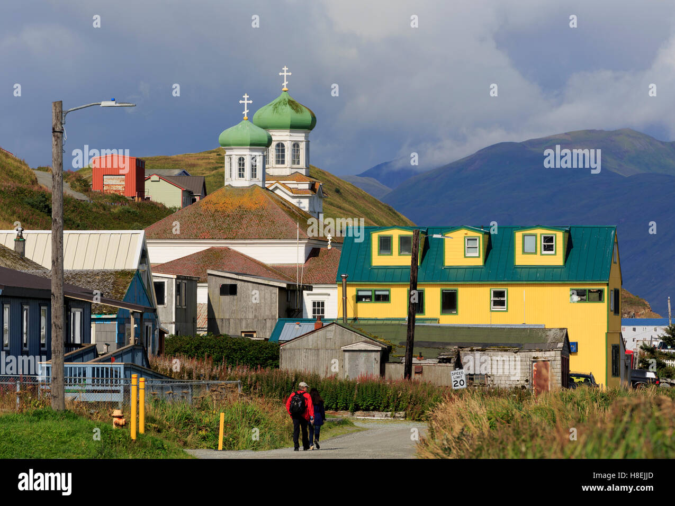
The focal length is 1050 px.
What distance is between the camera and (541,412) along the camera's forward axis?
20.2 m

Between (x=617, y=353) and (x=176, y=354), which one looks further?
(x=617, y=353)

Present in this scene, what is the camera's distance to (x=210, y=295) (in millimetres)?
63424

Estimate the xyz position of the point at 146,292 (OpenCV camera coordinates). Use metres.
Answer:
(-8.39, 1.74, 46.42)

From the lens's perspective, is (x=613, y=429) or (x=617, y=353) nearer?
(x=613, y=429)

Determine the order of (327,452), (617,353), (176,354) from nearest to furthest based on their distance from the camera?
1. (327,452)
2. (176,354)
3. (617,353)

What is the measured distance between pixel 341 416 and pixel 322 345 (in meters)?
8.61

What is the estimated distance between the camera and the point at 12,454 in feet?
58.9

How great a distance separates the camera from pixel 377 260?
6179cm

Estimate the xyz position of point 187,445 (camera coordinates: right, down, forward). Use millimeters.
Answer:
(-3397, 4375, 23900)

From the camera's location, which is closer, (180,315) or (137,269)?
(137,269)

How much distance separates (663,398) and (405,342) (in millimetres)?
36712

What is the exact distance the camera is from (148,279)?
160 feet

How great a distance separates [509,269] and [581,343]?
18.9 ft

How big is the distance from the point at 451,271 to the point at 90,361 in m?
34.0

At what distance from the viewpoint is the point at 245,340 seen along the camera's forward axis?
51992 millimetres

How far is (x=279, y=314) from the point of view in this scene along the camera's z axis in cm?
6340

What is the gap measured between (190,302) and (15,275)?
26.4 meters

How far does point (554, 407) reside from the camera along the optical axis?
65.4 feet

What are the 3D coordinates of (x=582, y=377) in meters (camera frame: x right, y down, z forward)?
(12.42, 6.32, 53.46)

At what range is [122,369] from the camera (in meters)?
27.9

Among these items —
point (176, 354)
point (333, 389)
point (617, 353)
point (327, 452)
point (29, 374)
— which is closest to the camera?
point (327, 452)
